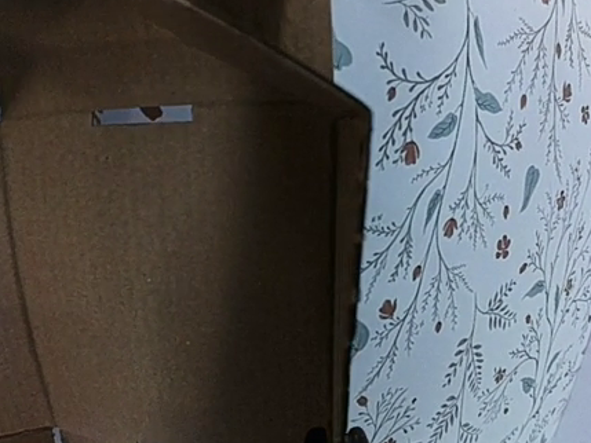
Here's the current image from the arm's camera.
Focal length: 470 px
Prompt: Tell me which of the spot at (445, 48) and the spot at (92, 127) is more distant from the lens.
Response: spot at (445, 48)

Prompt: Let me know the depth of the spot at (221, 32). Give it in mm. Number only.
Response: 116

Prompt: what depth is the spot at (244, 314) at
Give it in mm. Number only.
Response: 144

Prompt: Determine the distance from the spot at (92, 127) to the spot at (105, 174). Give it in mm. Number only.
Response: 15

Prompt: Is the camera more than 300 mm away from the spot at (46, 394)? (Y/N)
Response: N

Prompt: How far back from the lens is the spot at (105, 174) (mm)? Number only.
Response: 141

